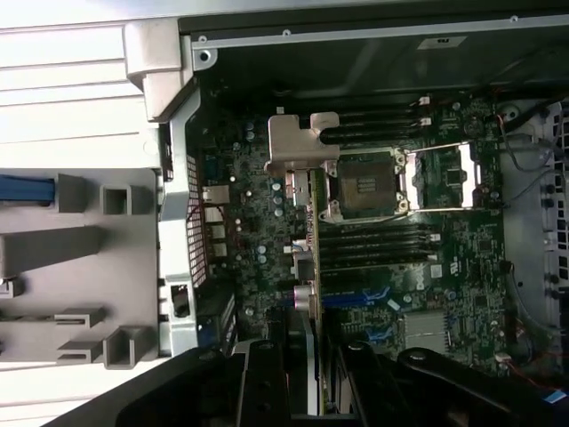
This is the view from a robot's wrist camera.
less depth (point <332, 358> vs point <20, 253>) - point <332, 358>
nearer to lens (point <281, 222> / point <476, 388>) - point <476, 388>
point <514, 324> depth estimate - 36.7 centimetres
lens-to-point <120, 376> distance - 38.1 centimetres
